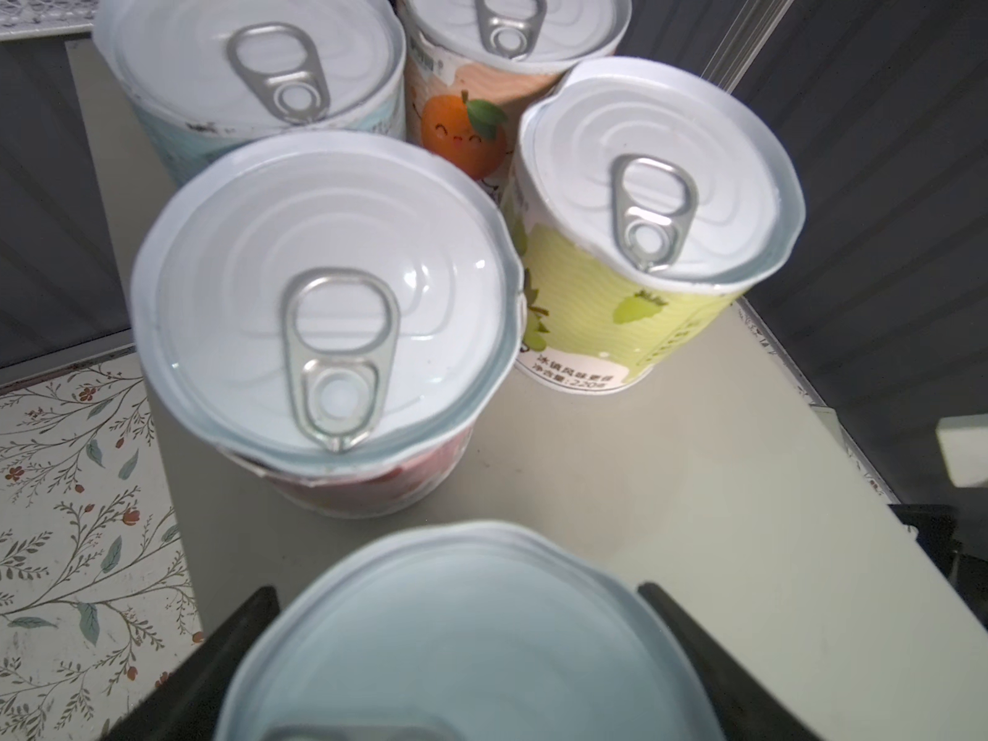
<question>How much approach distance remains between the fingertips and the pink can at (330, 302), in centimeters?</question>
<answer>1.8 cm</answer>
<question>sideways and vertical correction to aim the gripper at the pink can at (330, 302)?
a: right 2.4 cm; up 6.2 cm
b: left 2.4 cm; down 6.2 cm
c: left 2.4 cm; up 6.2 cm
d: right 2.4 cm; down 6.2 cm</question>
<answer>c</answer>
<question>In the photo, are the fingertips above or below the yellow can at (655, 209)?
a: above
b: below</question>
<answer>b</answer>
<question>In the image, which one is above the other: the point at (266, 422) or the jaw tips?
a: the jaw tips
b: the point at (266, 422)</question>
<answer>b</answer>
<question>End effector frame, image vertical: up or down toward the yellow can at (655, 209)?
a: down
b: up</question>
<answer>b</answer>
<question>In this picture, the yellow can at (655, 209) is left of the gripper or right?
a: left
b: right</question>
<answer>b</answer>
